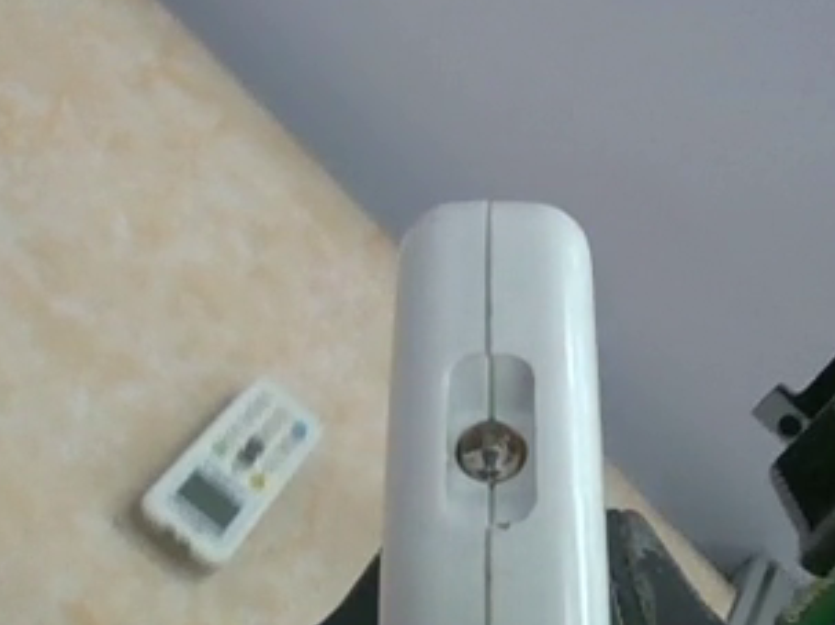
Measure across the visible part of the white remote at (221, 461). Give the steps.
Physical span: about 4.8 cm
Edges: (195, 440), (270, 500)
Span in the image = sqrt((270 - 195)^2 + (500 - 440)^2) = 96 px
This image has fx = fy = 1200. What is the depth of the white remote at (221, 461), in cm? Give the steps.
Distance = focal length * physical span / span in the image = 1200 * 4.8 / 96 = 60.0 cm
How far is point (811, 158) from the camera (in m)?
0.812
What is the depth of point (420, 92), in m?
0.899
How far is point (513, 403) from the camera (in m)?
0.092
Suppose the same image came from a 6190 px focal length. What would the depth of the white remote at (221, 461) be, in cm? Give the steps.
Distance = focal length * physical span / span in the image = 6190 * 4.8 / 96 = 309.5 cm
